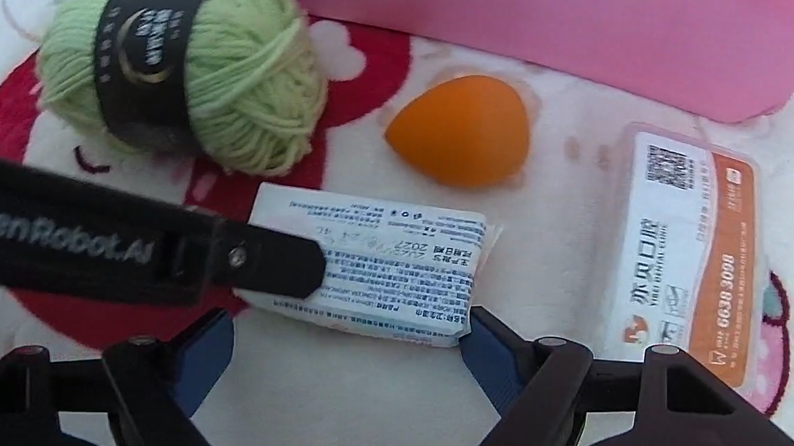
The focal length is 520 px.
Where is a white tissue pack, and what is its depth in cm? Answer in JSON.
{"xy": [384, 270], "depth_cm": 14.1}
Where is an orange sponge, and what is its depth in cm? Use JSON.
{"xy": [460, 131], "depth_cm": 17.0}
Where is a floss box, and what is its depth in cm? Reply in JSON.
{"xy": [689, 256], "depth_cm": 13.0}
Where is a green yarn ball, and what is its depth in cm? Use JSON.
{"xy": [183, 69], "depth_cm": 15.6}
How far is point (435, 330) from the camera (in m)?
0.130
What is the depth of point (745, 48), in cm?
14.2
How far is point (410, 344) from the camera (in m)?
0.161
